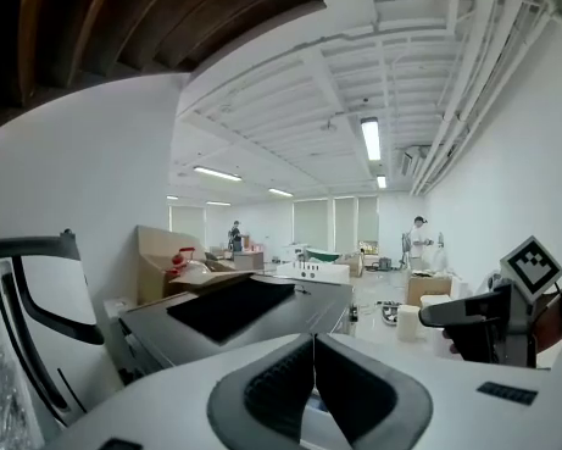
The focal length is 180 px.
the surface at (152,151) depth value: 1337 mm
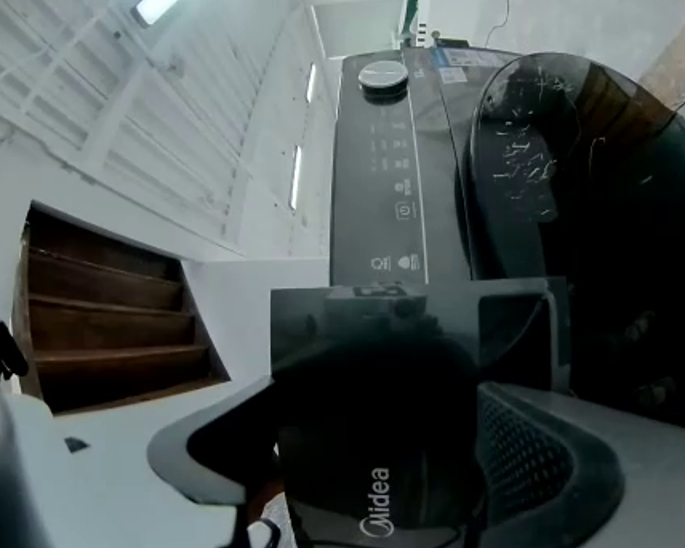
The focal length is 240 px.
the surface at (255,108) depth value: 3059 mm
